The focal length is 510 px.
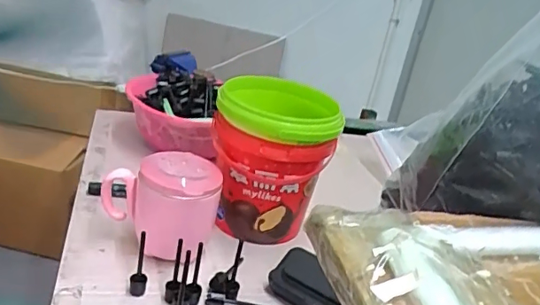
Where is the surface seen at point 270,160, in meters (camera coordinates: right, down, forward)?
(0.000, 0.008, 0.508)

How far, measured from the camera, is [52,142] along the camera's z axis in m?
1.487

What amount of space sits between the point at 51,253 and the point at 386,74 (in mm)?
1254

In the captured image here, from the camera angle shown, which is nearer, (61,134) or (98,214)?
(98,214)

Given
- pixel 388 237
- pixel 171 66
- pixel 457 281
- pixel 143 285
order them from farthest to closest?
pixel 171 66 → pixel 143 285 → pixel 388 237 → pixel 457 281

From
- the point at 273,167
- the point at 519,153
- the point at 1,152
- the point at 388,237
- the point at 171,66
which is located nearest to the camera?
the point at 388,237

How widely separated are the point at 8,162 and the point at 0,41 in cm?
43.0

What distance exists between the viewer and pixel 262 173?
0.519 metres

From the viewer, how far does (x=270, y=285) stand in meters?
0.494

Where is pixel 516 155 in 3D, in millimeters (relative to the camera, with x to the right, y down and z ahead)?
(196, 2, 408)

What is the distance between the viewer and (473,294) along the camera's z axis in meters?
0.283

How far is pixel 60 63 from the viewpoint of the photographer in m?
1.576

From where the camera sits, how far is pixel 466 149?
42.4 centimetres

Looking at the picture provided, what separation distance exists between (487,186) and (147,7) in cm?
117.5

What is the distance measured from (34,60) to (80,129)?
31.1cm

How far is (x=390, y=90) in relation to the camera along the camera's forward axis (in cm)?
187.5

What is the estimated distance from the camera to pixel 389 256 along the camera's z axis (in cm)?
30.4

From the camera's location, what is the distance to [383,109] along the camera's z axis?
1902 mm

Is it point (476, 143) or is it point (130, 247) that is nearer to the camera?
point (476, 143)

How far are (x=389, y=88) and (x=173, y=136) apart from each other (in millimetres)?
1344

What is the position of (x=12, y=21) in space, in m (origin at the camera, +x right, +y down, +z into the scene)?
(-0.766, -0.389, 1.529)

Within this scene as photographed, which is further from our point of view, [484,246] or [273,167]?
[273,167]

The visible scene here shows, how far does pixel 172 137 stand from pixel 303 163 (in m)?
0.223
